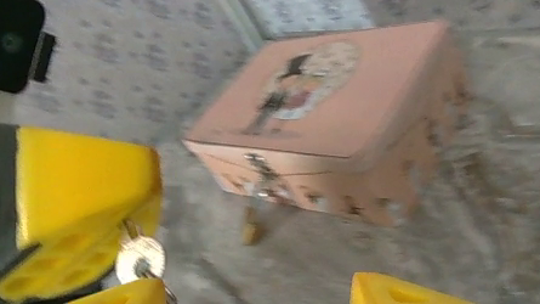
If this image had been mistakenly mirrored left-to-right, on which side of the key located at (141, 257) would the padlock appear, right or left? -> left
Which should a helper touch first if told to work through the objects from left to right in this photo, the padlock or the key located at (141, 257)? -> the key
